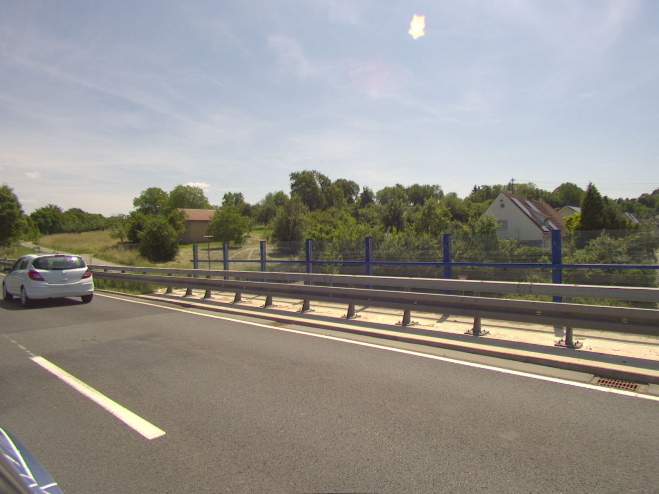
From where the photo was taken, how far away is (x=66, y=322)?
10221 mm

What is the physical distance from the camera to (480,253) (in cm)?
3395

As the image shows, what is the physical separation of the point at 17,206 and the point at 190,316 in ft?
251

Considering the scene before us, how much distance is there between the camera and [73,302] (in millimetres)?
10218

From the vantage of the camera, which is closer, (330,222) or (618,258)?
(618,258)

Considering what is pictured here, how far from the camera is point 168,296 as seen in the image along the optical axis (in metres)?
13.8

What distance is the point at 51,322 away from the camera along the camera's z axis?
10.1 m

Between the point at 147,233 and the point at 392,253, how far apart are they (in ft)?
103

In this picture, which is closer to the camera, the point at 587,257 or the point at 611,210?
the point at 587,257

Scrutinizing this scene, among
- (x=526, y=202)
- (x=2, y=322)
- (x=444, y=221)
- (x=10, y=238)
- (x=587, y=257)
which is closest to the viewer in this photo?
(x=2, y=322)

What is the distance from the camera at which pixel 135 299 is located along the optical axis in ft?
46.4

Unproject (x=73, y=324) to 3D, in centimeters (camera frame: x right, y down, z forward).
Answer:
(-604, 177, 988)

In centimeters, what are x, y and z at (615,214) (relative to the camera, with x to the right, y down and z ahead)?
(3268, -361, 4591)

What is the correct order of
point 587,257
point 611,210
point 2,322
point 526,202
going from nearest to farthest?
point 2,322
point 587,257
point 611,210
point 526,202

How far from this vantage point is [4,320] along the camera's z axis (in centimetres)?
1069

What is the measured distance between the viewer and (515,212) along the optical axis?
45593mm

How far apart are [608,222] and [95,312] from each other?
2017 inches

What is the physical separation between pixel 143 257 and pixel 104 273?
4027cm

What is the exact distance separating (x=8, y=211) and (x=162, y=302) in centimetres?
7228

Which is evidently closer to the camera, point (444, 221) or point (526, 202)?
point (444, 221)

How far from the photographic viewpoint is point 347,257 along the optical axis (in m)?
30.7

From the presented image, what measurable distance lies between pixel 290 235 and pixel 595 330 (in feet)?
176

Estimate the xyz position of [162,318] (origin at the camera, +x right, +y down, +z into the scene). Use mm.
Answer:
(-4237, 1750, 10574)
